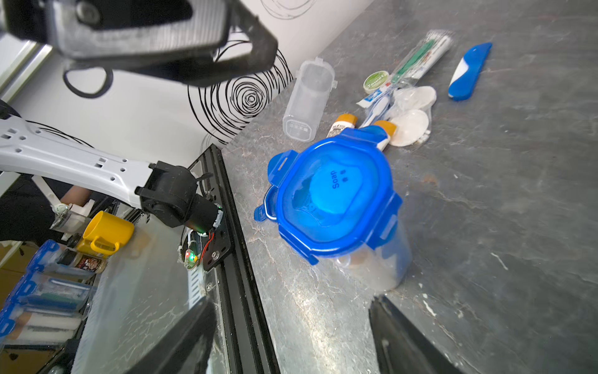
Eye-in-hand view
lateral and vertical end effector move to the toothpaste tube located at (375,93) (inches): 5.3 to the right / 2.4 up
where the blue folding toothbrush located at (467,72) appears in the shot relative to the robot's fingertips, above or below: above
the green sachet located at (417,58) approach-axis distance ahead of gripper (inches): 12.8
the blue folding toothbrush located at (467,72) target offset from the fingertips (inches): 9.6 to the right / 3.6 up / 10.6 forward
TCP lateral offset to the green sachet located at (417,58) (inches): 7.8 to the right
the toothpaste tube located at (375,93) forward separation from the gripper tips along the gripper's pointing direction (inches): 12.4
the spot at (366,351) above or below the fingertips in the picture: below
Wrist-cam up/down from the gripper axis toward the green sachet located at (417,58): up
